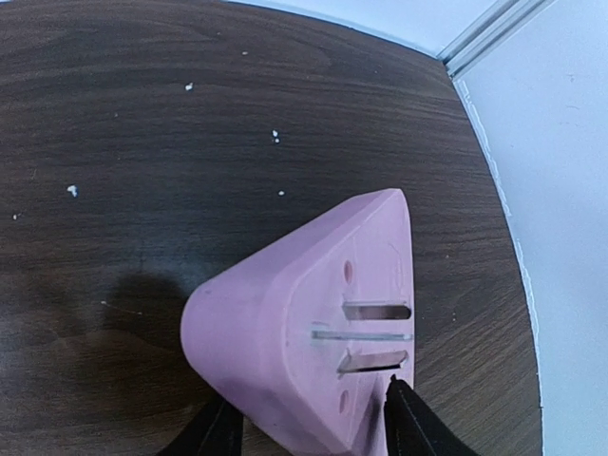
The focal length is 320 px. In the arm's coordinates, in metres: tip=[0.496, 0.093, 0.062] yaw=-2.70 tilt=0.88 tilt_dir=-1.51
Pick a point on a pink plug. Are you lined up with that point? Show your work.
Pink plug: pixel (298, 332)
Going straight down, the gripper lands at: (313, 398)
Error right in the image ≈ -0.016 m
Error up in the image ≈ 0.020 m
Image right, in the arm's axes = (cos(yaw), sin(yaw)) = (cos(-2.70), sin(-2.70)) = (-0.904, -0.427)
Image up, in the arm's axes = (-sin(yaw), cos(yaw)) = (0.427, -0.904)
Move = error right · image right + error up · image up = -0.016 · (-0.904, -0.427) + 0.020 · (0.427, -0.904) = (0.023, -0.011) m
Goal = tip + move = (0.496, 0.093) + (0.023, -0.011) = (0.519, 0.082) m
Length of the move = √(0.023² + (-0.011)²) = 0.025 m
Lined up (within 0.02 m)? 0.025 ≥ 0.02, so no
